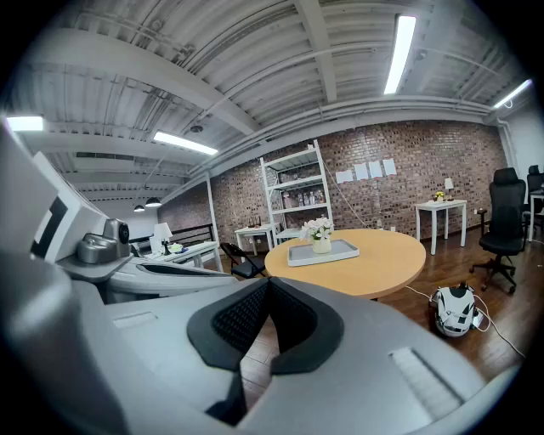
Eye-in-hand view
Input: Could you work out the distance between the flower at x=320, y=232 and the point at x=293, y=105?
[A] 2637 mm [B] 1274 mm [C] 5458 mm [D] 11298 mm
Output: [A] 2637 mm
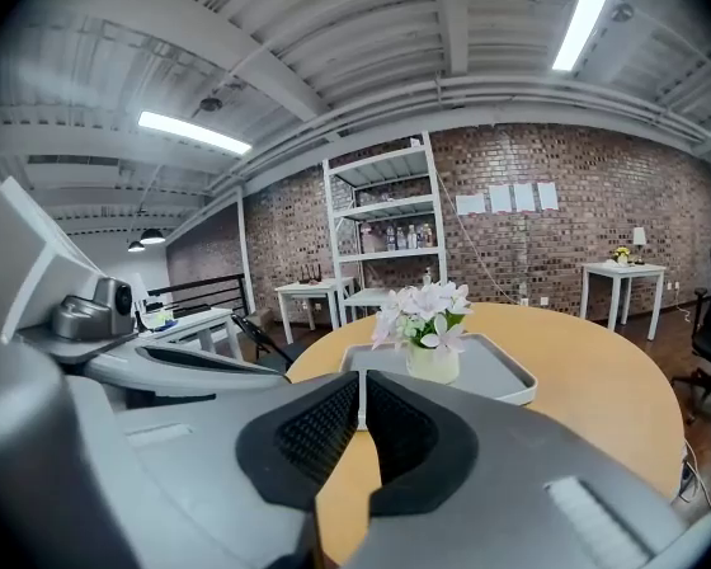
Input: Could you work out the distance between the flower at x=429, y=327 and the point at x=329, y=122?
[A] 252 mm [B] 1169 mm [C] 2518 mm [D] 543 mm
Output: [C] 2518 mm
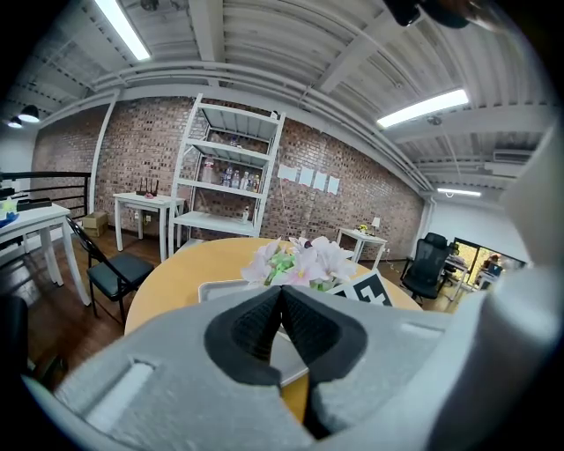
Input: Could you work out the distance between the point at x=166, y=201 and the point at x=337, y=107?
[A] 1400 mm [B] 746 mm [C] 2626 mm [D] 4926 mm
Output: [C] 2626 mm
